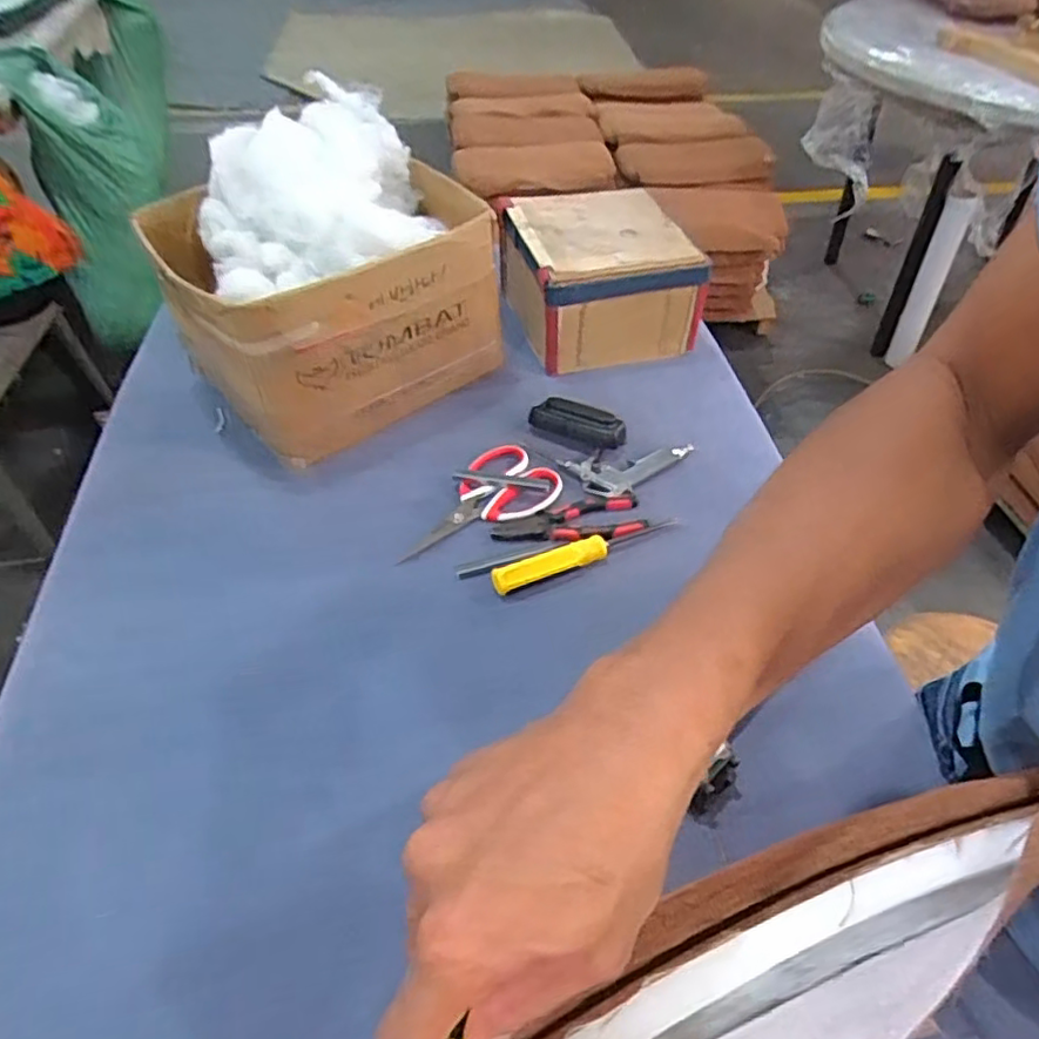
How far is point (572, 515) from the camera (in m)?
0.71
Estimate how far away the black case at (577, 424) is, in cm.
79.8
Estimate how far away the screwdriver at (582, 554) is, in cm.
68.8
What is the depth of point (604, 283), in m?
0.86
